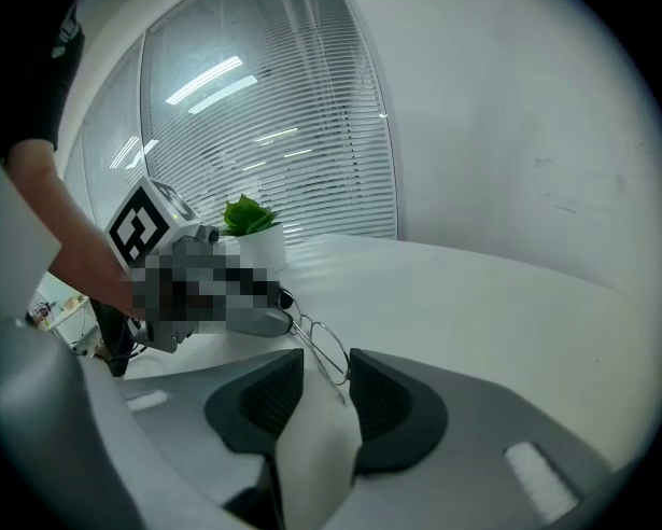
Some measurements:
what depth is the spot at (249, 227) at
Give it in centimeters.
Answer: About 29.0 cm
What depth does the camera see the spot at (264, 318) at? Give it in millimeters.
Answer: About 120 mm
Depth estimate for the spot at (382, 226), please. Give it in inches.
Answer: About 24.7 in
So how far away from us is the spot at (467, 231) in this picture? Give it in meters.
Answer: About 0.440 m
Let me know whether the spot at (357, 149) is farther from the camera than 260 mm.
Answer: Yes
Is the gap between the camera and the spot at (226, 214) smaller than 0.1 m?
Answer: No
